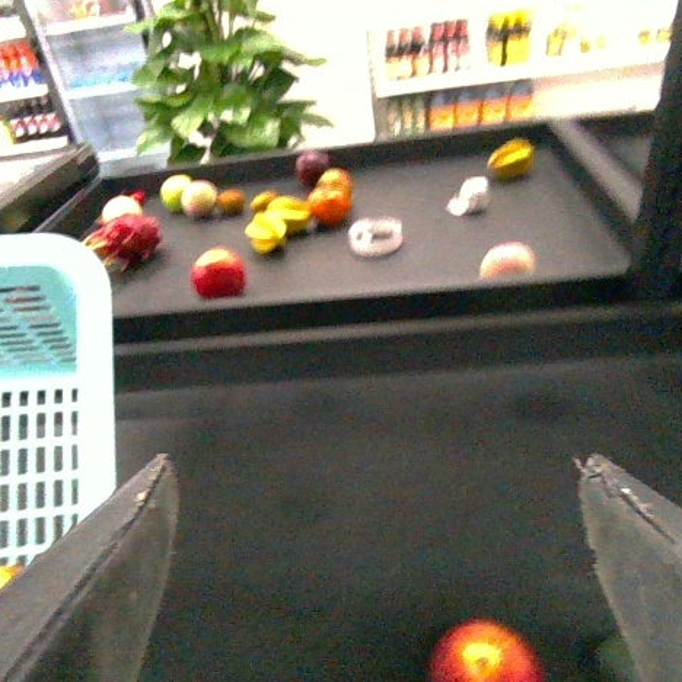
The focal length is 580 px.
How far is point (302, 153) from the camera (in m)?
1.470
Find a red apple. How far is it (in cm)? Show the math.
Pixel: (483, 657)
Endpoints: (433, 650), (532, 650)
Apparent size = 532 - 433 = 99 px
Actual size ~ 7.4 cm
Distance from the camera = focal length * actual size / apparent size = 580 * 7.4 / 99 = 43.4 cm
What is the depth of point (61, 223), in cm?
128.9
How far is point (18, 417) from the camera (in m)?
0.477
